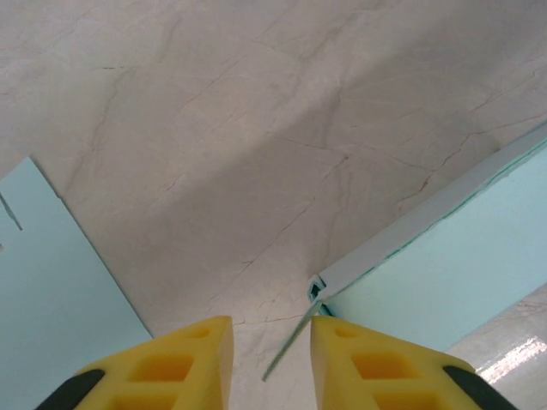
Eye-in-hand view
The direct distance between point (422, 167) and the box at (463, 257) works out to 127 mm.
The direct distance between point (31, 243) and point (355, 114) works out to 256 mm.
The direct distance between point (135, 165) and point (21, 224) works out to 98 mm.
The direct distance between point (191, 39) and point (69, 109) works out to 112 mm.
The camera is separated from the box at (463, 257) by 112 mm.
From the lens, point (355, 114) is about 237 mm away.
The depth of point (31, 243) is 247 mm.
